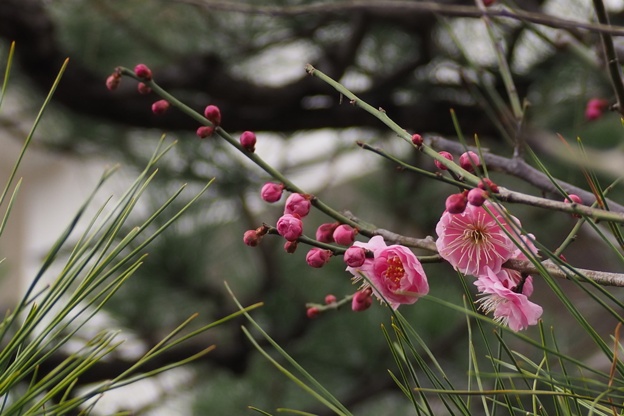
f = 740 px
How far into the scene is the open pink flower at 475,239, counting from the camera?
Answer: roughly 24.1 cm
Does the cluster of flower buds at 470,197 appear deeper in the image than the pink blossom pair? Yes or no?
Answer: no
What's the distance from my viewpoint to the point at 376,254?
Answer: roughly 23.8 cm
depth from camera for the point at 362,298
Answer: roughly 25.5 cm
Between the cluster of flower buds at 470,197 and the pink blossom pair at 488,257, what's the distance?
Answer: roughly 4.7 cm
